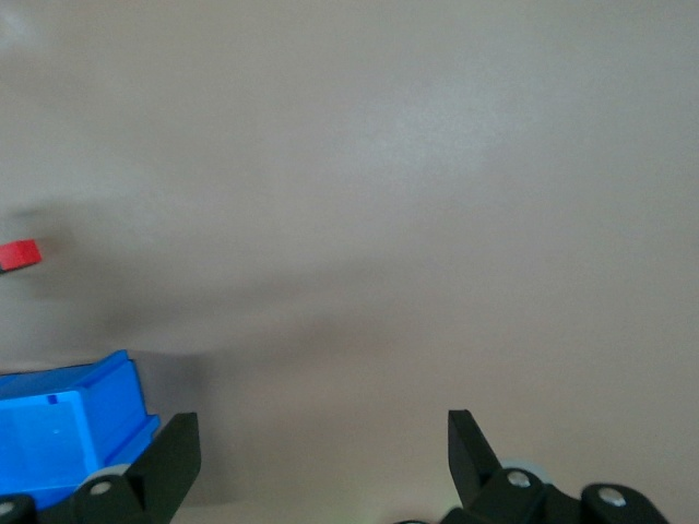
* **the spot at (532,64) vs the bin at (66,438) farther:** bin at (66,438)
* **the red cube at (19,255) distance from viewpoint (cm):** 62.4
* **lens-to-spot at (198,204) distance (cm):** 62.8
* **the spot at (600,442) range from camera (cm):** 64.9
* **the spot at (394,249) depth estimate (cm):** 62.0
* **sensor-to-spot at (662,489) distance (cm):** 65.4
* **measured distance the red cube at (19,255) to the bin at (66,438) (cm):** 30.8
